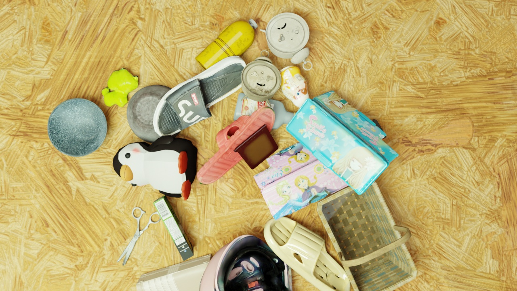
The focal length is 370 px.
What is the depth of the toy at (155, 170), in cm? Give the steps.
Endpoints: (113, 167), (196, 167)
Real span ≈ 19.6 cm
Apparent span = 196 − 113 = 83 px
Distance = focal length × real span ÷ apparent span = 370 × 19.6 ÷ 83 = 87.4 cm
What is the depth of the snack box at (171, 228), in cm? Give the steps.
Endpoints: (158, 198), (190, 257)
Real span ≈ 15.6 cm
Apparent span = √((190 − 158)² + (257 − 198)²) = 67 px
Distance = focal length × real span ÷ apparent span = 370 × 15.6 ÷ 67 = 86.1 cm
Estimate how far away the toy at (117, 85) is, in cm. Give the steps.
Endpoints: (129, 72), (107, 106)
Real span ≈ 9.8 cm
Apparent span = √((129 − 107)² + (106 − 72)²) = 40 px
Distance = focal length × real span ÷ apparent span = 370 × 9.8 ÷ 40 = 90.7 cm
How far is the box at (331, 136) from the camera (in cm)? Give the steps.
Endpoints: (301, 105), (382, 173)
Real span ≈ 23.4 cm
Apparent span = √((382 − 301)² + (173 − 105)²) = 106 px
Distance = focal length × real span ÷ apparent span = 370 × 23.4 ÷ 106 = 81.7 cm
